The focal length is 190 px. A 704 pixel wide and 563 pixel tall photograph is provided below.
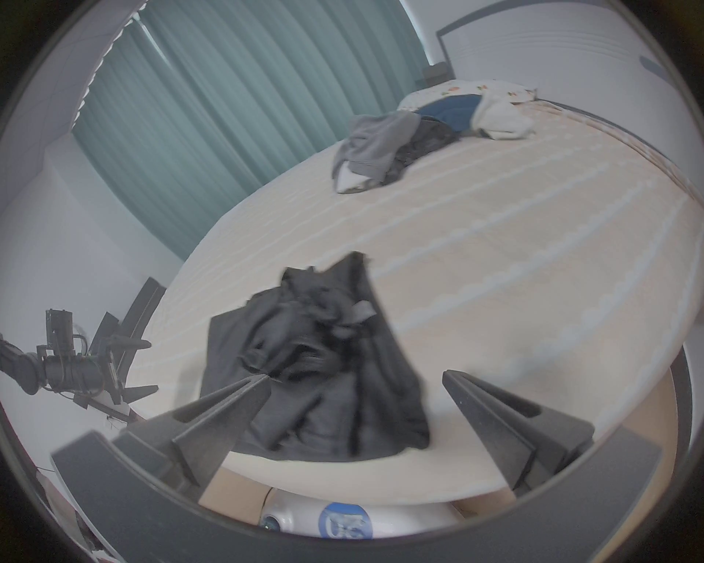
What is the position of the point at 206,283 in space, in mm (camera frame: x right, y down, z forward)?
(-456, 6, 509)

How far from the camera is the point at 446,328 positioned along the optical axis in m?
0.15

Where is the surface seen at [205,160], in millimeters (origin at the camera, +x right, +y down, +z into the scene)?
(-1289, -1071, 1236)

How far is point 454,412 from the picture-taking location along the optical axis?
11.0cm

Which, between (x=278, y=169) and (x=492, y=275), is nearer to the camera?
(x=492, y=275)

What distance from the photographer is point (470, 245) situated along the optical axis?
0.618 feet

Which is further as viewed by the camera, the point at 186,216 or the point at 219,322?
the point at 186,216

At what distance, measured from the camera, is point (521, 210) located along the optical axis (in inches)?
7.04

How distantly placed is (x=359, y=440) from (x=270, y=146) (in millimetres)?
1802

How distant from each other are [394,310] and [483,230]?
0.14m

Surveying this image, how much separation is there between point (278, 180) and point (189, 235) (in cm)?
162.2

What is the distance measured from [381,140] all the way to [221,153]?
169.2 centimetres

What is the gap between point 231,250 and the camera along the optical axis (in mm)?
572

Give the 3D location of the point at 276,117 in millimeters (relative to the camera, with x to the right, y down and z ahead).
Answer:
(-568, -1250, 1099)

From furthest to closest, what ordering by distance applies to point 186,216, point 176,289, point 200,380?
1. point 186,216
2. point 176,289
3. point 200,380

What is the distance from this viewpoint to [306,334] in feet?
0.49

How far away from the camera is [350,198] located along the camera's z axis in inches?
15.13

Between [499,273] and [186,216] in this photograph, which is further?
[186,216]

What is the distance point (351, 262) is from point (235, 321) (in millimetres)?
183

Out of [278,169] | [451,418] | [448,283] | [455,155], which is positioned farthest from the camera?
[278,169]

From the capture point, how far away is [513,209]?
0.19 m

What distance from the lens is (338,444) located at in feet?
0.39

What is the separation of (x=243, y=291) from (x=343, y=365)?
29.3cm
